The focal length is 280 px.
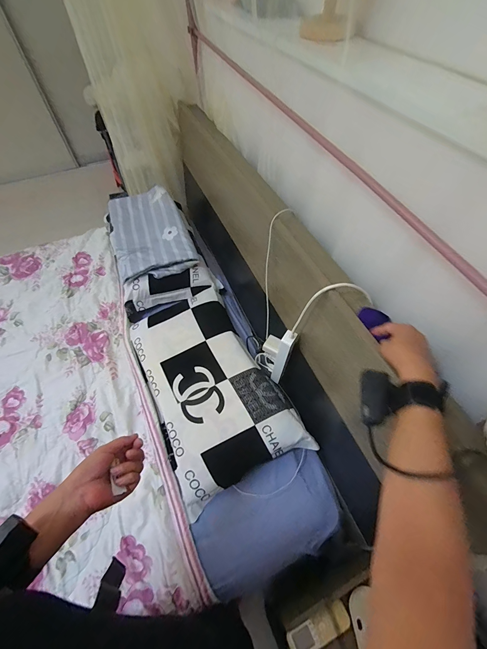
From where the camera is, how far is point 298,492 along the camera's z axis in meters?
0.746

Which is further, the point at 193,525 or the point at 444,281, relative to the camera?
the point at 193,525

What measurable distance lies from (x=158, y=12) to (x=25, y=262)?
118.3 centimetres

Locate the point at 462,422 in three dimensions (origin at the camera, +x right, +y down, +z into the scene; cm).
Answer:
(34.3, 15.4, 44.6)

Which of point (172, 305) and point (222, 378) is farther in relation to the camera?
point (172, 305)

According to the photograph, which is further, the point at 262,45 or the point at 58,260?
the point at 58,260

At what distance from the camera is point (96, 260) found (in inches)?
49.08

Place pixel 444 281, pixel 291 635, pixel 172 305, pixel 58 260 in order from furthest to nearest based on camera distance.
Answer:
pixel 58 260 > pixel 172 305 > pixel 291 635 > pixel 444 281

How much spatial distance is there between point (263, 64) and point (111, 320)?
35.59 inches

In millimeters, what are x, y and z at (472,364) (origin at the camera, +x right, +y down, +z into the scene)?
(373, 65, 464)

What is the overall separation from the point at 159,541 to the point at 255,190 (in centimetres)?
102.2

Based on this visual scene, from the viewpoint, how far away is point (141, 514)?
28.78 inches

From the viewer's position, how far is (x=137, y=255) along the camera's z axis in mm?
1086

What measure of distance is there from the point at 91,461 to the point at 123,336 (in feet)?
2.231

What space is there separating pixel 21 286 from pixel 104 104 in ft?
2.642

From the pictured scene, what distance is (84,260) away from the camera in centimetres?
125.6

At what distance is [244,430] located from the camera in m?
0.764

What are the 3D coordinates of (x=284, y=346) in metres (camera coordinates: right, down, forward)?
(0.107, 0.056, 0.739)

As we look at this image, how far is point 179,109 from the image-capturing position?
1.177 meters

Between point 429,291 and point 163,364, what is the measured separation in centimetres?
72.6

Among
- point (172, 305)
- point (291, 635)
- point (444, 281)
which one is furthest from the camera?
point (172, 305)

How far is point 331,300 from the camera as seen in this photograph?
1.867 feet

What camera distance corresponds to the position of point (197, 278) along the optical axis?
110.0 centimetres
